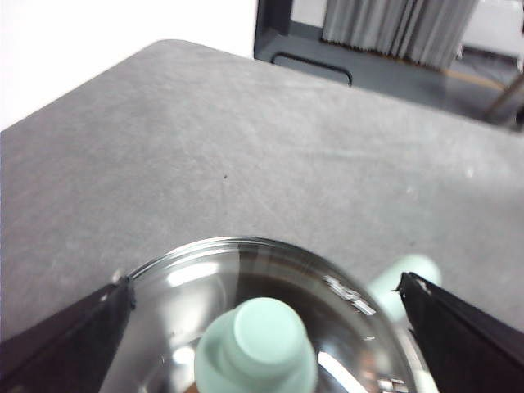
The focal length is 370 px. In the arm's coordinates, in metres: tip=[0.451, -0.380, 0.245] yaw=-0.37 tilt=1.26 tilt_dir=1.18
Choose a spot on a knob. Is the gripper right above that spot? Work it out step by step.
Knob: pixel (260, 347)
Going straight down, the gripper lands at: (267, 326)
Gap right in the image ~ -0.002 m
Gap up in the image ~ -0.007 m
Image right, in the arm's axes = (cos(yaw), sin(yaw)) = (cos(-0.37), sin(-0.37)) = (0.932, -0.362)
Image up, in the arm's axes = (-sin(yaw), cos(yaw)) = (0.362, 0.932)
Move = gap right * image right + gap up * image up = -0.002 * (0.932, -0.362) + (-0.007) * (0.362, 0.932) = (-0.004, -0.006) m
New position = tip + move = (0.451, -0.380) + (-0.004, -0.006) = (0.447, -0.386) m
Length of the move = sqrt((-0.004)**2 + (-0.006)**2) = 0.007 m
Lined up (within 0.02 m)? 0.007 < 0.02, so yes
